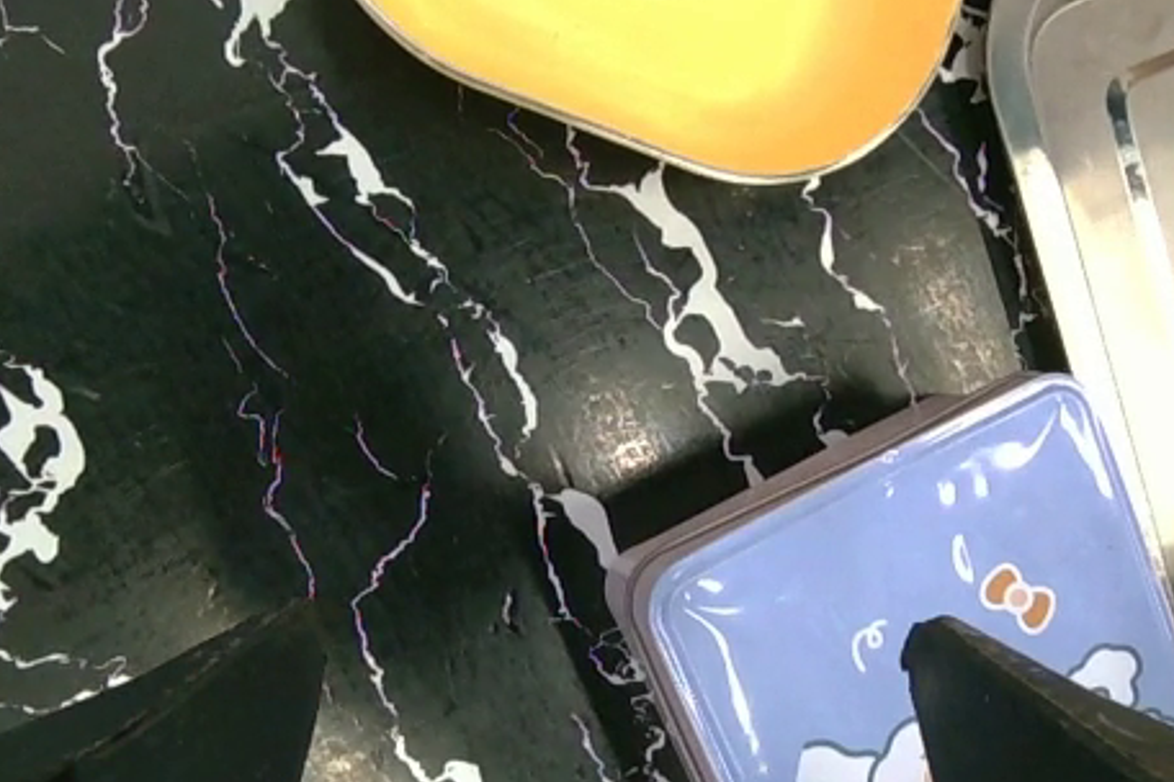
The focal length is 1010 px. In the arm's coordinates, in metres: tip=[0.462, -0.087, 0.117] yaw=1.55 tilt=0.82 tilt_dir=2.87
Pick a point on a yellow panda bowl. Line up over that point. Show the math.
Yellow panda bowl: pixel (747, 29)
Going straight down, the gripper lands at: (517, 549)
Gap right in the image ≈ 0.053 m
Gap up in the image ≈ 0.127 m
Image right, in the arm's axes = (cos(yaw), sin(yaw)) = (cos(1.55), sin(1.55)) = (0.021, 1.000)
Image up, in the arm's axes = (-sin(yaw), cos(yaw)) = (-1.000, 0.021)
Move = gap right × image right + gap up × image up = 0.053 × (0.021, 1.000) + 0.127 × (-1.000, 0.021) = (-0.126, 0.056) m
Target = tip + move = (0.462, -0.087) + (-0.126, 0.056) = (0.336, -0.031) m
Distance to move = √((-0.126)² + 0.056²) = 0.138 m
Lined up before the move (within 0.02 m)? 0.138 ≥ 0.02, so no
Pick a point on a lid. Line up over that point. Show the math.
Lid: pixel (995, 520)
Going straight down, the gripper lands at: (517, 549)
Gap right in the image ≈ 0.097 m
Gap up in the image ≈ 0.011 m
Image right, in the arm's axes = (cos(yaw), sin(yaw)) = (cos(1.55), sin(1.55)) = (0.021, 1.000)
Image up, in the arm's axes = (-sin(yaw), cos(yaw)) = (-1.000, 0.021)
Move = gap right × image right + gap up × image up = 0.097 × (0.021, 1.000) + 0.011 × (-1.000, 0.021) = (-0.009, 0.097) m
Target = tip + move = (0.462, -0.087) + (-0.009, 0.097) = (0.453, 0.010) m
Distance to move = √((-0.009)² + 0.097²) = 0.097 m
Lined up before the move (within 0.02 m)? 0.097 ≥ 0.02, so no
